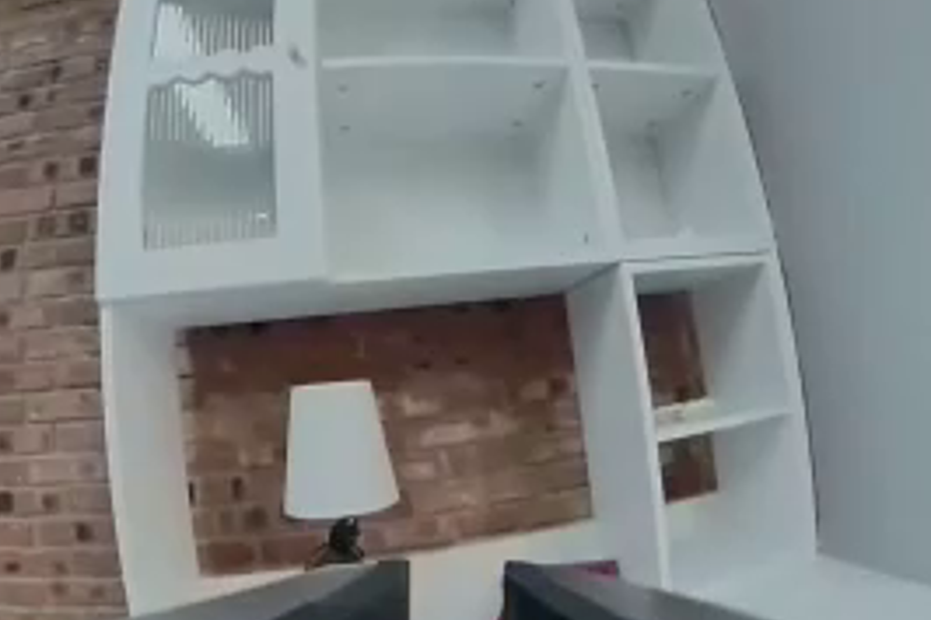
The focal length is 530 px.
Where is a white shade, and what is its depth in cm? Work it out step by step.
Pixel: (334, 443)
Edges: (341, 383), (341, 516)
Span in pixels = 516 - 383 = 133 px
Actual span ~ 17.5 cm
Depth = focal length * actual span / span in pixels = 530 * 17.5 / 133 = 69.7 cm
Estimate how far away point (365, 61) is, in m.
0.733
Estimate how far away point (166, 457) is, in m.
0.741
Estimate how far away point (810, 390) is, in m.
1.059
